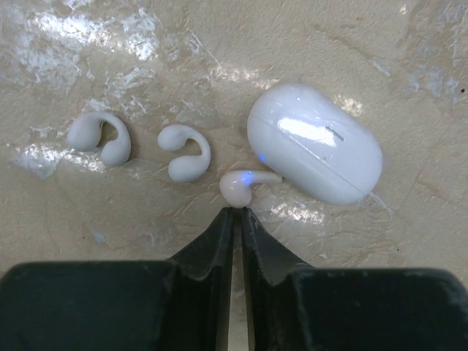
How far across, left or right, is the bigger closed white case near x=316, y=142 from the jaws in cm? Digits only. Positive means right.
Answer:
3.4
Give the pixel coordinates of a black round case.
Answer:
black round case not visible
